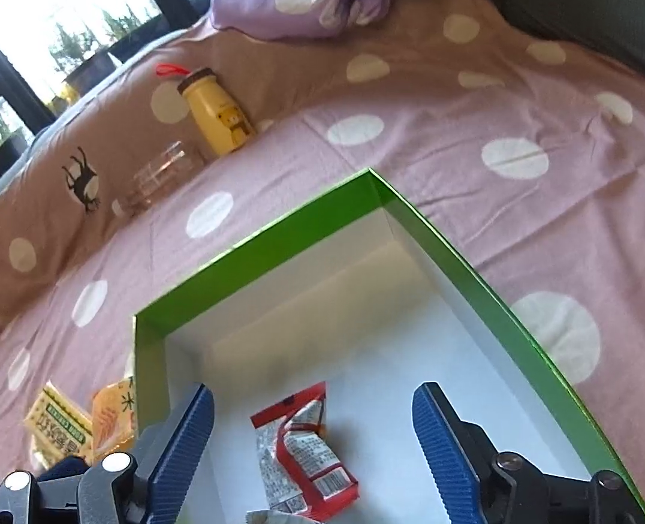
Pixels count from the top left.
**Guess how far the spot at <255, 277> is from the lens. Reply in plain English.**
Around 10.4 inches.

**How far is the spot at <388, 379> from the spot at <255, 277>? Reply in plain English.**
Estimated: 4.6 inches.

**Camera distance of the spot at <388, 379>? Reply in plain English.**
I'd say 8.6 inches.

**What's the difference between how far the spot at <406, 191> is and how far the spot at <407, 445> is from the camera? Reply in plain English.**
Around 5.3 inches, I think.

